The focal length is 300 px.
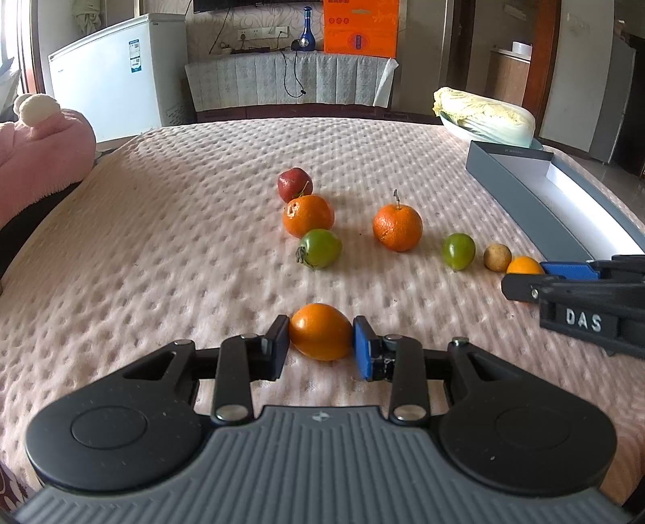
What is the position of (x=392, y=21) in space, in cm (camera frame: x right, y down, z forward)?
(38.1, -125.0, 123.7)

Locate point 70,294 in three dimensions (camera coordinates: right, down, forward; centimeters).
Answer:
(-20.7, 3.5, 18.2)

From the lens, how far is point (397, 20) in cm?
122.9

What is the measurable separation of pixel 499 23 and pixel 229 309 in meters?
3.979

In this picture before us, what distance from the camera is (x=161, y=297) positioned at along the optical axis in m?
0.191

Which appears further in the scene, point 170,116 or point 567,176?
point 170,116

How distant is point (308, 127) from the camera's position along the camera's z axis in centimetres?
45.0

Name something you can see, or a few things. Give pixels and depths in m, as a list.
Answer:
- smooth oval orange fruit (321, 331): 0.139 m

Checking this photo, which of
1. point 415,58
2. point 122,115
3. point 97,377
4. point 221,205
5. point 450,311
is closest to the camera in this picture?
point 97,377

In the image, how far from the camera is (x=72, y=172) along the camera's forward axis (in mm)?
284

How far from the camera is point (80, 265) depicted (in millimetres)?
208

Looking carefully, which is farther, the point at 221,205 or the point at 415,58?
the point at 415,58

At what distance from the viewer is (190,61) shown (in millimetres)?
1674

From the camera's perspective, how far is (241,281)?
0.205 meters

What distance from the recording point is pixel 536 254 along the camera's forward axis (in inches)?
9.20

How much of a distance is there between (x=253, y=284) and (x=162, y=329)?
70mm

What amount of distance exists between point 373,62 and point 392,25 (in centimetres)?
25.4

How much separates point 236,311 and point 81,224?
0.230 meters
